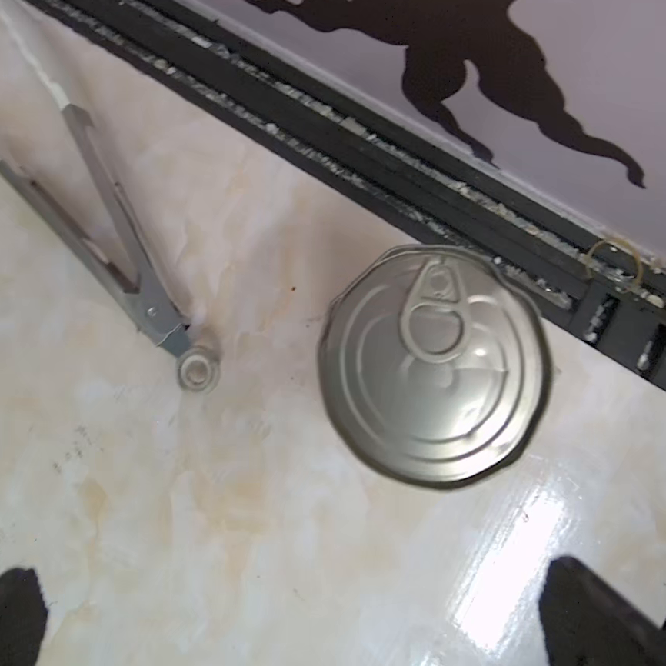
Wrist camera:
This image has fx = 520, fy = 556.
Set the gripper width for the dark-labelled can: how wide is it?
7.3 centimeters
